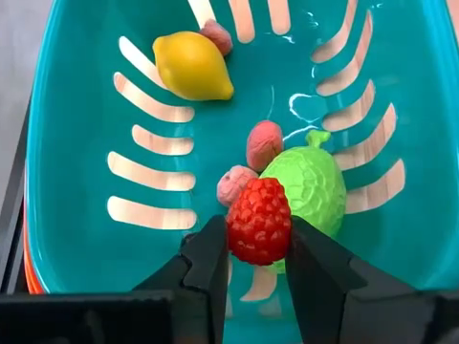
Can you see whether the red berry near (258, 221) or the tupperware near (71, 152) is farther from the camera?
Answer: tupperware
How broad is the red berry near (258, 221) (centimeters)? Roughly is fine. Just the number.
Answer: 2
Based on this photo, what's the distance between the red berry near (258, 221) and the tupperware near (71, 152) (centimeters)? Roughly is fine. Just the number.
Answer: 10
